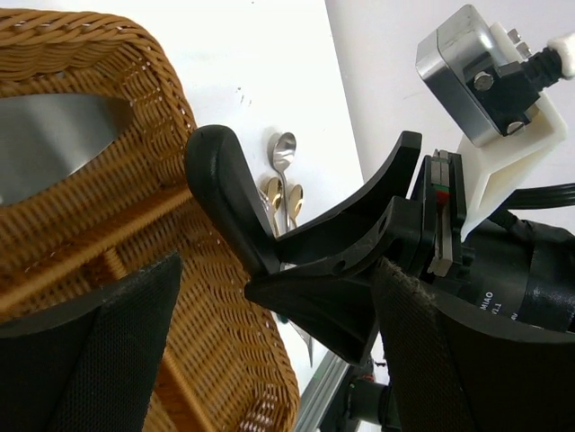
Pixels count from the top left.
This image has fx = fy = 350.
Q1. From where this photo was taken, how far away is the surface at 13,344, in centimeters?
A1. approximately 6.0 cm

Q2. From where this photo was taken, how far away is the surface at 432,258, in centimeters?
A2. approximately 13.4 cm

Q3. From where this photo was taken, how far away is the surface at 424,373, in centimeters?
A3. approximately 9.0 cm

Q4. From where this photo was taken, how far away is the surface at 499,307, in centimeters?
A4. approximately 15.4 cm

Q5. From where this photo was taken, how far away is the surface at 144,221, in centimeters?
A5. approximately 23.6 cm

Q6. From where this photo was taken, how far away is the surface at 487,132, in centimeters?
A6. approximately 12.7 cm

